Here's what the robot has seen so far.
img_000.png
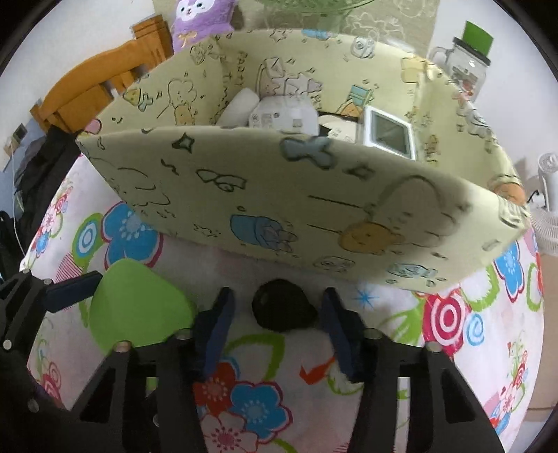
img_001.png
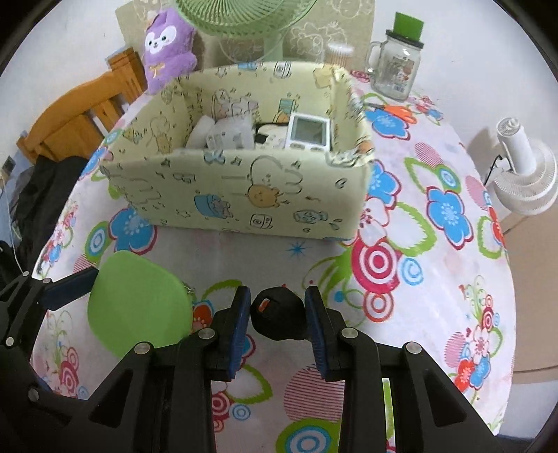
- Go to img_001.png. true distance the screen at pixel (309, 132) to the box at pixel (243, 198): 11.5 cm
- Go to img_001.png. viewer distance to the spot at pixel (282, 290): 12.1 cm
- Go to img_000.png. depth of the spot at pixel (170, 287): 11.3 cm
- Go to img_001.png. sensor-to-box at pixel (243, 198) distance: 13.4 cm
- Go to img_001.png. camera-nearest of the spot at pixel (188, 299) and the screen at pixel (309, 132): The spot at pixel (188, 299)
